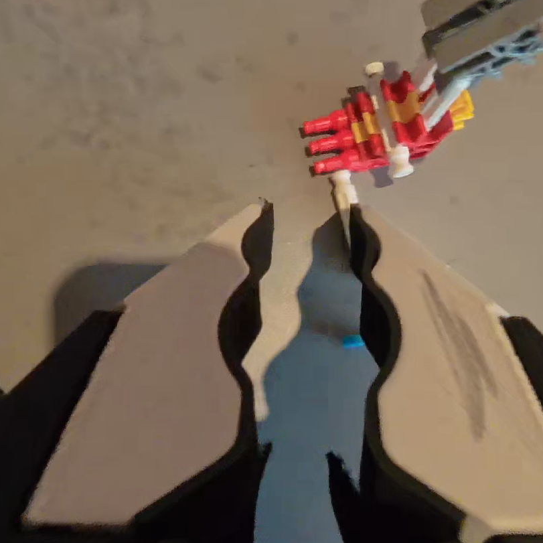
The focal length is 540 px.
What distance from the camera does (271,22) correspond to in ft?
0.562

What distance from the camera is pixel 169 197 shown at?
0.164 metres

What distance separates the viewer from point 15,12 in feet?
0.557

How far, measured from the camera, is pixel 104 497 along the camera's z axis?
0.068 metres

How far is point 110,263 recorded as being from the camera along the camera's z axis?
16.1 cm

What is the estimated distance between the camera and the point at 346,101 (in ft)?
0.548

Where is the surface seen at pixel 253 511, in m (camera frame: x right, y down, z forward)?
(-0.004, 0.066, 0.151)

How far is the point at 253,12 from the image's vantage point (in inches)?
6.75

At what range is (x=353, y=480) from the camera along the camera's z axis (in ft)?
0.503

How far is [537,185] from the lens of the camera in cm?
16.6
